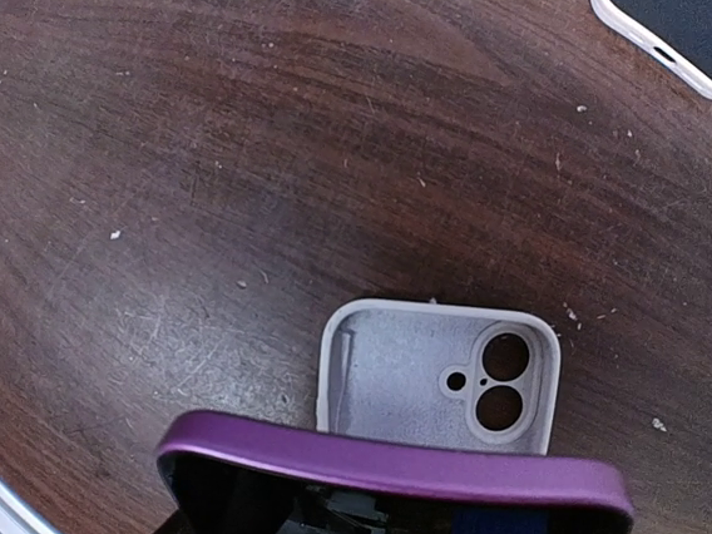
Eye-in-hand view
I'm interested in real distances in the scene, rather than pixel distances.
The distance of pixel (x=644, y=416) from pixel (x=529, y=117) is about 4.7 inches.
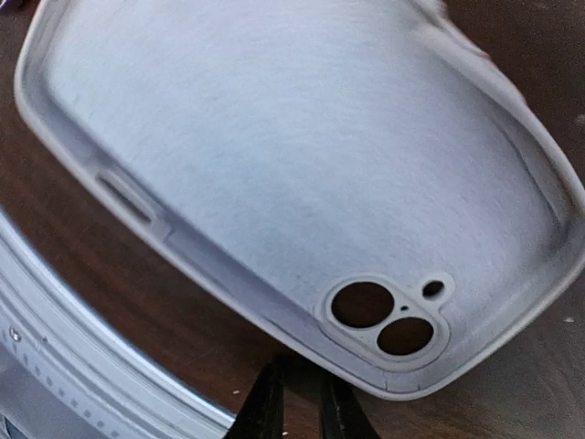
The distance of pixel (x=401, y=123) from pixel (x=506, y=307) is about 2.4 inches.
